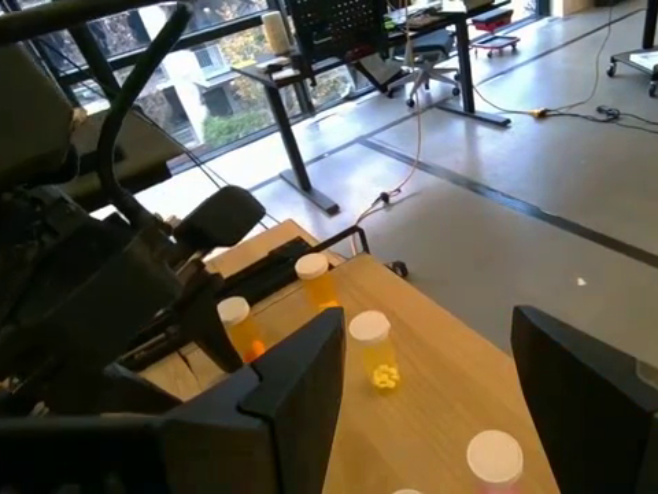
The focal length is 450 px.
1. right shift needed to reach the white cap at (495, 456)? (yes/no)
yes
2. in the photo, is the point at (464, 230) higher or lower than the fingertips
higher
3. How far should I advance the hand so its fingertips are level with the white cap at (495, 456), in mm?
66
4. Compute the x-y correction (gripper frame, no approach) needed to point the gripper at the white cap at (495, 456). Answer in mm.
37 right, 110 down
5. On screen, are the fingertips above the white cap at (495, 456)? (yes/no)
yes
